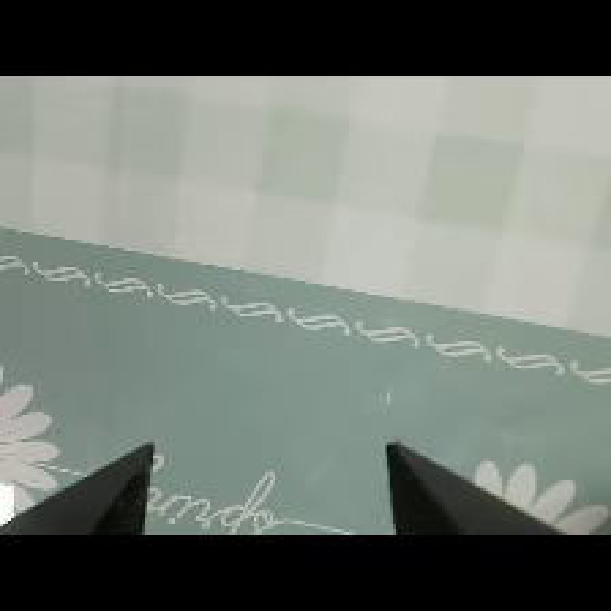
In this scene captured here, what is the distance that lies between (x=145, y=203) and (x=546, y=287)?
0.21 metres

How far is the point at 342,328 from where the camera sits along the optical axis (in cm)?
33.3

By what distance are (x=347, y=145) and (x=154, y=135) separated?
0.10 meters

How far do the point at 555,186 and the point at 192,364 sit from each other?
0.677 feet

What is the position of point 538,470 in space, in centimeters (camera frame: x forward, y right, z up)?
(33.6, 14.7, -7.0)

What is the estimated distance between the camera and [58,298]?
1.164 ft

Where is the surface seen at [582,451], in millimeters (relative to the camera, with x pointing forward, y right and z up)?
(330, 167, -59)

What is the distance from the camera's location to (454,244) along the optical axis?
313 mm

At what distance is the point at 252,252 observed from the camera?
33.0cm

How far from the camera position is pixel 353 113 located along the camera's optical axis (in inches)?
11.97

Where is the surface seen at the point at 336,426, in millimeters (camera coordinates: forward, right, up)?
(348, 40, -49)

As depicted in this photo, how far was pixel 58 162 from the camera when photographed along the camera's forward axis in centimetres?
33.4

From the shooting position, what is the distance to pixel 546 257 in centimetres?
30.8

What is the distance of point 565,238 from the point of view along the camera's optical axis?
30.4cm

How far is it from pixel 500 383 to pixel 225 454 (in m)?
0.16

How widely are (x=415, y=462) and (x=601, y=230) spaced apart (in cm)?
19.2

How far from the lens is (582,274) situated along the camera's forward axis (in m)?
0.31

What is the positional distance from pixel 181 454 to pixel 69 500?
22.2 cm
